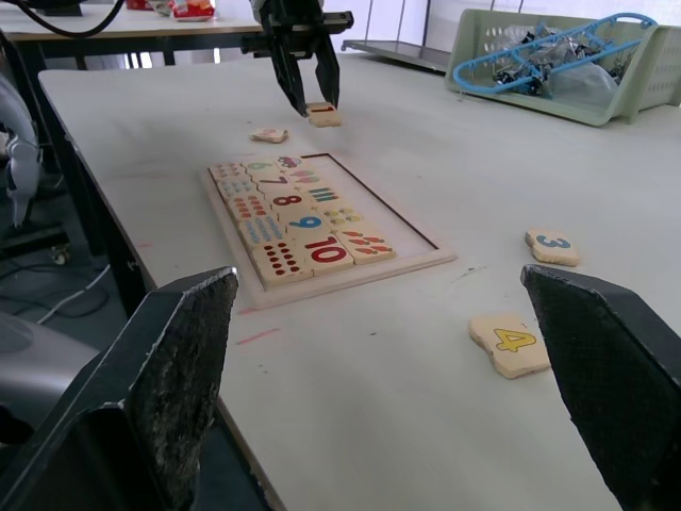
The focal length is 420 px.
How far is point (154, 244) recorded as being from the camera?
10.30 inches

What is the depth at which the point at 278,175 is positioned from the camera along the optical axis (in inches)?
13.64

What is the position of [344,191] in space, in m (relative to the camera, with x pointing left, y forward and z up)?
(-0.004, 0.329, 0.050)

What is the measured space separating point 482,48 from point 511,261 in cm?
52.7

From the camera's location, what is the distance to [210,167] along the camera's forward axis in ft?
1.182

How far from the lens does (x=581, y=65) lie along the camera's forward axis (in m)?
0.597

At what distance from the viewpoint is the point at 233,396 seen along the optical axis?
16.9 centimetres

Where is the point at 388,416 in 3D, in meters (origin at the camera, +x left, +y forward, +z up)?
(-0.019, 0.164, -0.064)

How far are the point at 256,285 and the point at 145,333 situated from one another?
0.535 ft

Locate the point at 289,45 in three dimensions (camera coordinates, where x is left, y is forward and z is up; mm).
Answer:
(47, 390, 197)

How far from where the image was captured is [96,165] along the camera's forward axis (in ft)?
1.201

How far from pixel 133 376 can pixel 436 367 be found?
0.495 ft

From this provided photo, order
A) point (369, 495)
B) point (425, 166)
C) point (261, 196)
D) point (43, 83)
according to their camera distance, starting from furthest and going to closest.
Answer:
point (43, 83), point (425, 166), point (261, 196), point (369, 495)

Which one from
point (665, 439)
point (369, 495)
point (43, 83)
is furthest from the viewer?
point (43, 83)

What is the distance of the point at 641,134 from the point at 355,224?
0.434 metres

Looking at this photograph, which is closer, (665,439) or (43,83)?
(665,439)

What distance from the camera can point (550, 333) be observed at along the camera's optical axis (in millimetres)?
91

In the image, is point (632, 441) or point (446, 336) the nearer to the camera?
point (632, 441)

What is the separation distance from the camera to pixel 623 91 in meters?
0.492

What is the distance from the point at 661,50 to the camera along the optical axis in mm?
488

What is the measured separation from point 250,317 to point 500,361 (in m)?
0.120

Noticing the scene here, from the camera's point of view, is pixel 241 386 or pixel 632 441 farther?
pixel 241 386
